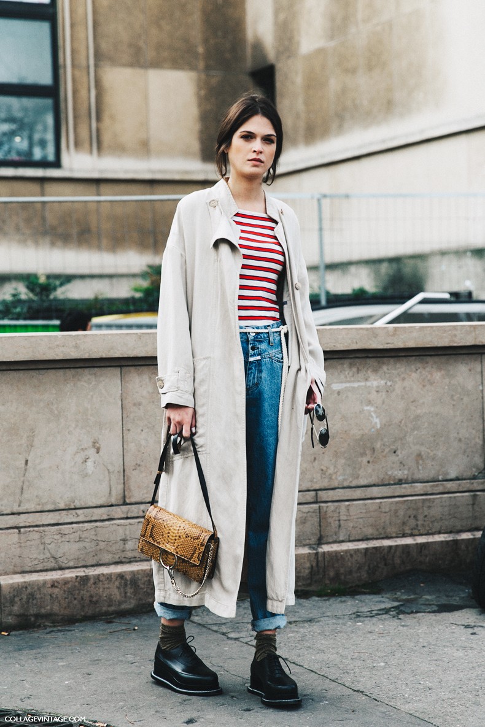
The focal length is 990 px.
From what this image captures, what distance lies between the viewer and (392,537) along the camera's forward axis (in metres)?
5.40

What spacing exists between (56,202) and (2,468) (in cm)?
657

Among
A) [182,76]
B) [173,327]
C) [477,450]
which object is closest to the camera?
[173,327]

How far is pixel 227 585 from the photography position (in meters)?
3.57

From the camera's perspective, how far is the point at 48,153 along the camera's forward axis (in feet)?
56.9

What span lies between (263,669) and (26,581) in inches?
58.9

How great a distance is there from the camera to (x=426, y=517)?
546 cm

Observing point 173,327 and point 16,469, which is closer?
point 173,327

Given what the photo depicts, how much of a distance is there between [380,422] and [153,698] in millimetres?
2238

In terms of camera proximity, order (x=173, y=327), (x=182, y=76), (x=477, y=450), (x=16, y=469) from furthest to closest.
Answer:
(x=182, y=76), (x=477, y=450), (x=16, y=469), (x=173, y=327)

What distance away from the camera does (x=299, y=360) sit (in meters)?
3.73

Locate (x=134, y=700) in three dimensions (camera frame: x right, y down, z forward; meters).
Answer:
(-0.39, 1.23, 3.62)

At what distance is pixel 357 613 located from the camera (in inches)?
189

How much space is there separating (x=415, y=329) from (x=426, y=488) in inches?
34.5

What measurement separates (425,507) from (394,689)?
184 centimetres

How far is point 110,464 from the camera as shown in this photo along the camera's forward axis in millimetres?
4895

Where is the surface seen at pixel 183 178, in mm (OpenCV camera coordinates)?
(-1044, -3303, 17703)

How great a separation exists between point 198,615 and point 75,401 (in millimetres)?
1199

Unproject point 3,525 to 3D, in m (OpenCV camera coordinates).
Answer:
(-1.13, 0.77, 4.70)

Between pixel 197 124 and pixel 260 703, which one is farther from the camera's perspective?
pixel 197 124

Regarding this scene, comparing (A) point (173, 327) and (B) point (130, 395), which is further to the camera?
(B) point (130, 395)

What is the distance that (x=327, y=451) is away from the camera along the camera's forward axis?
17.3 feet

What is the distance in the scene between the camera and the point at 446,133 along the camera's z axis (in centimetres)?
1376
